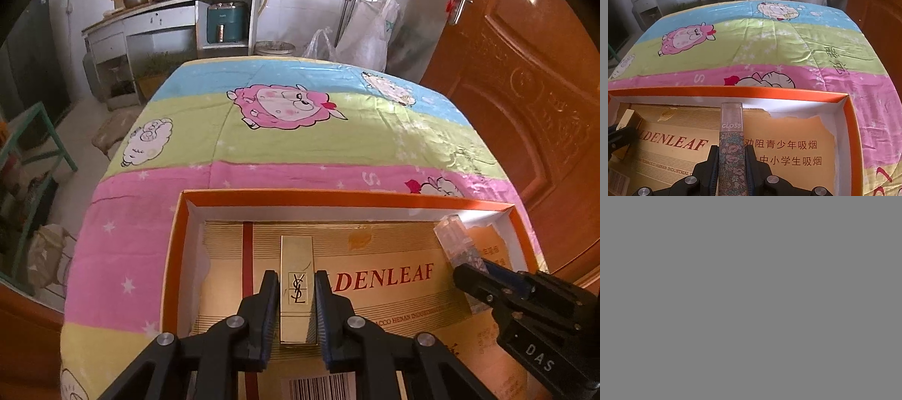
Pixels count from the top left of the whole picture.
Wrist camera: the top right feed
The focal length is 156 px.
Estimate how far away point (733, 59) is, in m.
0.201
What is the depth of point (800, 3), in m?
0.292
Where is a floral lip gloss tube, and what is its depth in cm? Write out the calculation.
Location: (731, 138)
Edges: (719, 150), (745, 150)
Apparent size = 745 - 719 = 26 px
Actual size ≈ 2.0 cm
Depth = focal length · actual size / apparent size = 156 · 2.0 / 26 = 12.0 cm
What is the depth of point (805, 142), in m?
0.123
